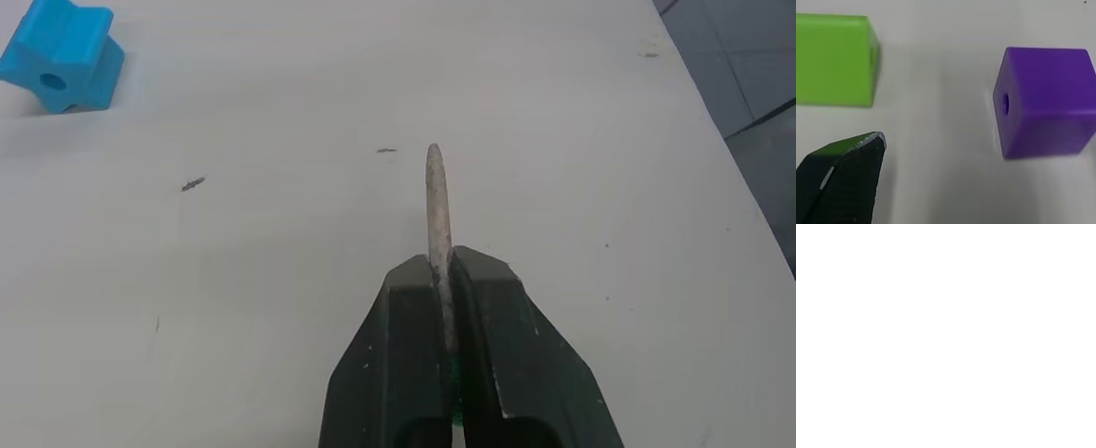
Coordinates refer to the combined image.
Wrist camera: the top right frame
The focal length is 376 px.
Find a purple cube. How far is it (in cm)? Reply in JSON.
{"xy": [1047, 102], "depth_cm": 11.5}
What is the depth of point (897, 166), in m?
0.130
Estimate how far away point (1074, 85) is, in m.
0.120
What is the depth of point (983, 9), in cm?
18.3
